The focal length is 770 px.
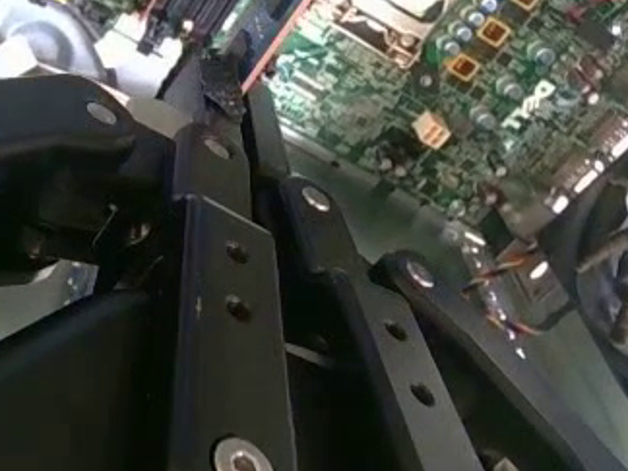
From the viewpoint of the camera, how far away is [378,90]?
332 millimetres

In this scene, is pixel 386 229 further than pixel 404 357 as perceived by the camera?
Yes

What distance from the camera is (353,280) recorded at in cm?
10.4

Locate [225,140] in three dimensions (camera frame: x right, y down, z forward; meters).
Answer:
(-0.015, -0.016, 0.126)

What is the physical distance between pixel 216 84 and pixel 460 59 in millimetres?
195

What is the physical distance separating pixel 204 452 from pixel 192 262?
2.7 centimetres

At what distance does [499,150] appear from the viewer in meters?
0.358

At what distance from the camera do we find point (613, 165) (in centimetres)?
30.9

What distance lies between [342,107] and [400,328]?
0.244m

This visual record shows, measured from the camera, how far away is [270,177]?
0.130 metres

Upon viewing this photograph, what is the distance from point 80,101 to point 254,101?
4.8 cm

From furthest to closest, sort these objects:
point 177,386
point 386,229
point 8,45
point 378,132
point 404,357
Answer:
point 386,229, point 378,132, point 8,45, point 404,357, point 177,386

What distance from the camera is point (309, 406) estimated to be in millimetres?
88

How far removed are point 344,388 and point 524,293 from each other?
0.890ft

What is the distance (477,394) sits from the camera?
0.107m

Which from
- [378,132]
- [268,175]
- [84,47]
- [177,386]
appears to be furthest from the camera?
[378,132]

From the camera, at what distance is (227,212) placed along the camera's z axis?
0.101 m

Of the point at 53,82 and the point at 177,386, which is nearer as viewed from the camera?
the point at 177,386

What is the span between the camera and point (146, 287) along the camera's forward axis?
9.4 centimetres

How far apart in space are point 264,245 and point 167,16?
0.214 metres

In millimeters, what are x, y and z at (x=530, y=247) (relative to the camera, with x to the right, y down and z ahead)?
(91, 4, 350)

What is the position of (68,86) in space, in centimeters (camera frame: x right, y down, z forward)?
(-3.6, -2.2, 10.9)
